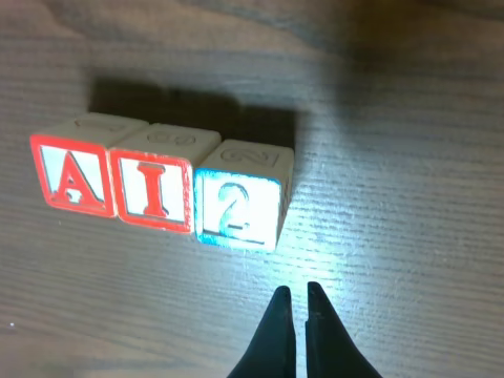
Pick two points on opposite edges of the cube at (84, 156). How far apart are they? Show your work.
True size ≈ 4.0 cm
Opposite edges: (75, 211), (92, 113)
Size in the image = √((92 − 75)² + (211 − 113)²) = 99 px
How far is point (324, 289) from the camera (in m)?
0.165
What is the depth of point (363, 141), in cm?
13.0
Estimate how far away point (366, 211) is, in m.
0.143
